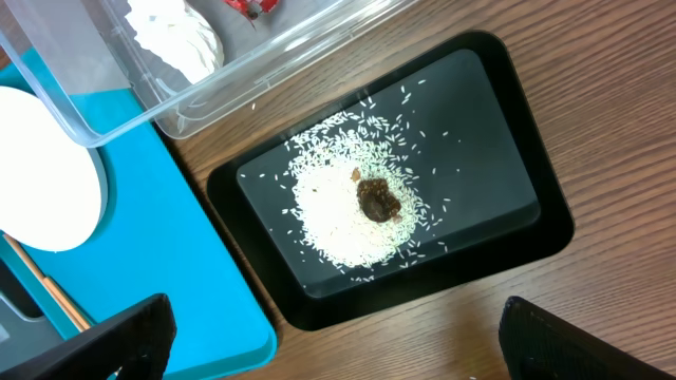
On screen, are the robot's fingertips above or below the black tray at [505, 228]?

below

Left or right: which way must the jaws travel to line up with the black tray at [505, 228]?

right

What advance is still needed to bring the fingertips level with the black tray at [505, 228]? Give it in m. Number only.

0.197

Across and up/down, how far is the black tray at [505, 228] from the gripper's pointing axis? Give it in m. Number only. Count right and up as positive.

0.154, -0.091

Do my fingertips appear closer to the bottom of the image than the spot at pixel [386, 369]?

no

